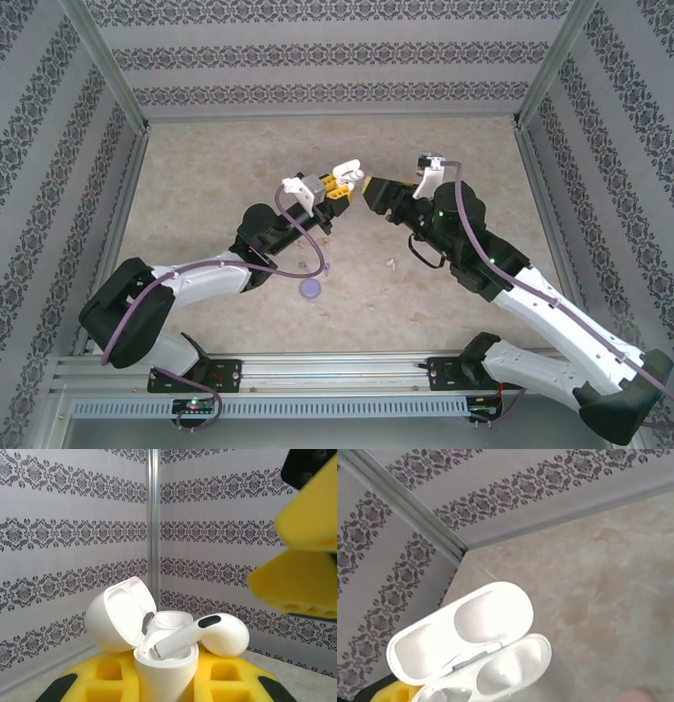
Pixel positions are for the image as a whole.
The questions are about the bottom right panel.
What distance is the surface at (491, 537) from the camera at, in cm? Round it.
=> 93
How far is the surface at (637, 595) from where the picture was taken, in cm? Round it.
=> 54
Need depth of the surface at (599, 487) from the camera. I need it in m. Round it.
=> 0.71
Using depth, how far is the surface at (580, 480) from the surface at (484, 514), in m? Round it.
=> 0.23
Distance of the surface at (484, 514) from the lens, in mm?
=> 875
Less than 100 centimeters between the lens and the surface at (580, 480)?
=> Yes.
